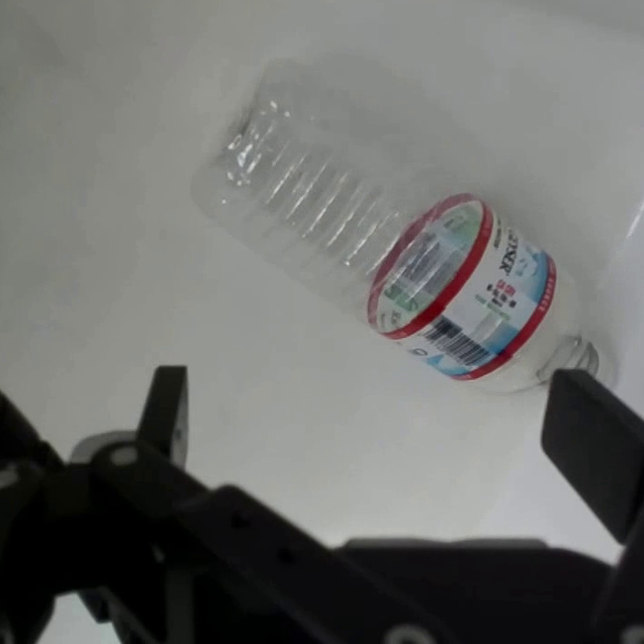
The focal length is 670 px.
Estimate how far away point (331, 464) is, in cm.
34.7
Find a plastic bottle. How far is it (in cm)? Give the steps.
Location: (352, 214)
Opposite edges: (235, 124), (596, 374)
Span in the image = √((596 − 235)² + (374 − 124)²) = 439 px
True span ≈ 19.1 cm
Depth = focal length × true span / span in the image = 670 × 19.1 / 439 = 29.2 cm
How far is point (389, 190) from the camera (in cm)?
29.4
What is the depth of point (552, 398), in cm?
15.7
